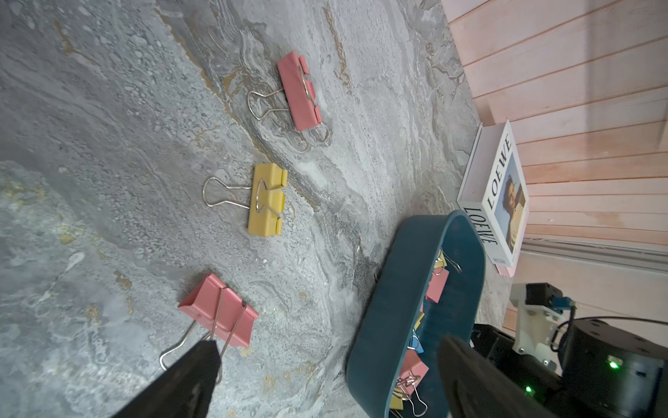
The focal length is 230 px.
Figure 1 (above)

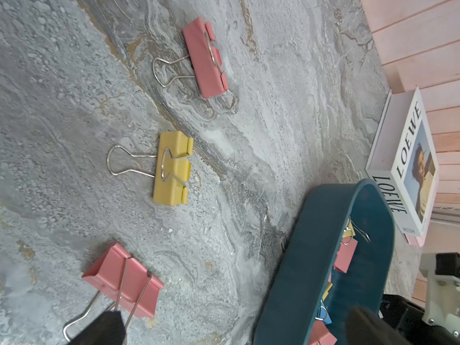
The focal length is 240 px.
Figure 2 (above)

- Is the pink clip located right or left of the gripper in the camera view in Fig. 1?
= left
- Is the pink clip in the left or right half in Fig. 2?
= left
